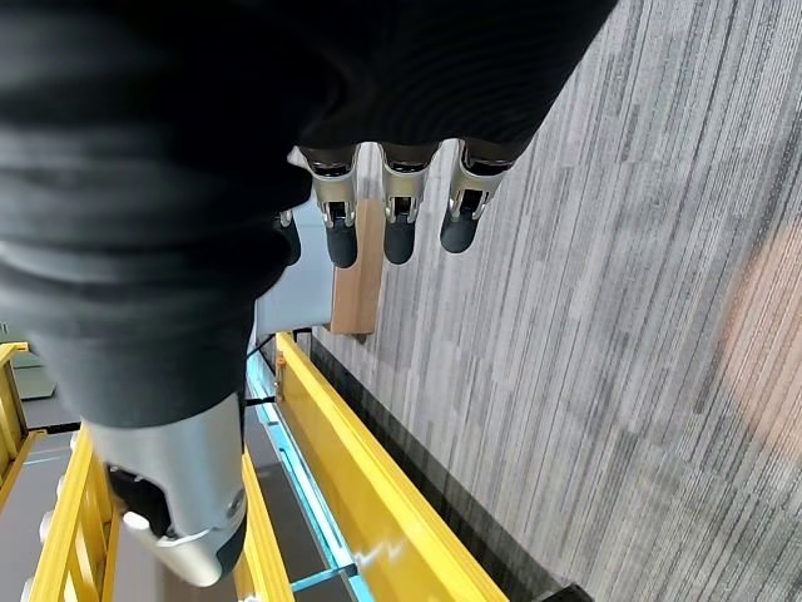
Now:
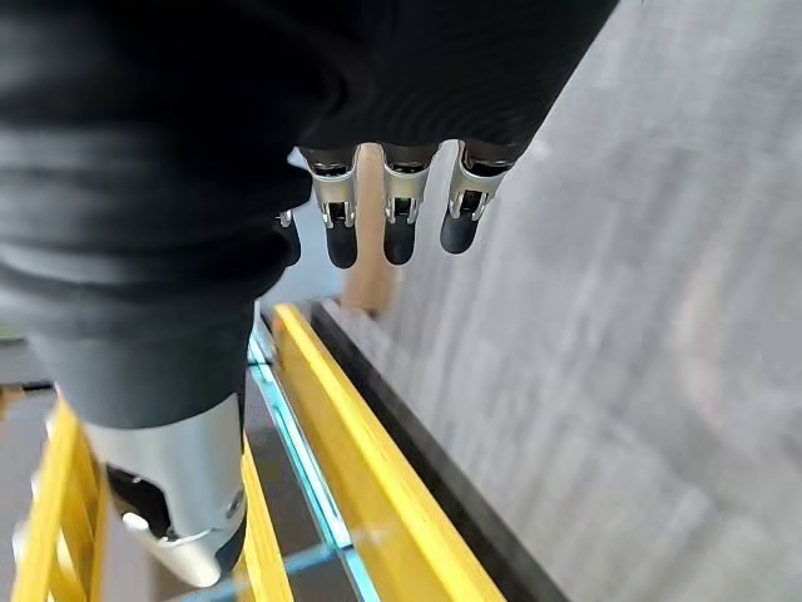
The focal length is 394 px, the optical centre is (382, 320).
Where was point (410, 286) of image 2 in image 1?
[389, 310]
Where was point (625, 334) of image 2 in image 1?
[550, 307]
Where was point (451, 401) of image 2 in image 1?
[432, 404]
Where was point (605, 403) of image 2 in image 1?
[546, 370]
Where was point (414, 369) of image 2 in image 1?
[399, 382]
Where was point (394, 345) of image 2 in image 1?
[379, 363]
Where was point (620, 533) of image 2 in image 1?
[577, 488]
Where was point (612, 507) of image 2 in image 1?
[566, 465]
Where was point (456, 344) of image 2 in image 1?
[430, 349]
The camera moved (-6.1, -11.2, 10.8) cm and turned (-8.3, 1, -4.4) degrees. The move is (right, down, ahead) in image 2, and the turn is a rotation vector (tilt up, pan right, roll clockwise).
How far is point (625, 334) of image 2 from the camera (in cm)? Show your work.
In image 1: (550, 307)
Lens distortion: small
Without the rotation = (550, 307) rotated by (8.3, -1, 4.4) degrees = (547, 262)
Disparity in x = 547 − 625 = -78 px
Pixels from centre = 547 − 382 = 165 px
Depth = (focal length × move right − pixels from centre × move ahead) ÷ disparity = (394 × (-6.1) − 165 × 10.8) ÷ (-78) = (-2403.4 − 1782) ÷ (-78) = -4185.4 ÷ (-78) = 53.7 cm
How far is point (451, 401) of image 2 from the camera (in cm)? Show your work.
In image 1: (432, 404)
Lens distortion: small
Without the rotation = (432, 404) rotated by (8.3, -1, 4.4) degrees = (420, 349)
Disparity in y = 349 − 401 = -52 px
Pixels from centre = 349 − 320 = 29 px
Depth = (focal length × move down − pixels from centre × move ahead) ÷ disparity = (394 × (-11.2) − 29 × 10.8) ÷ (-52) = (-4412.8 − 313.2) ÷ (-52) = -4726 ÷ (-52) = 90.9 cm
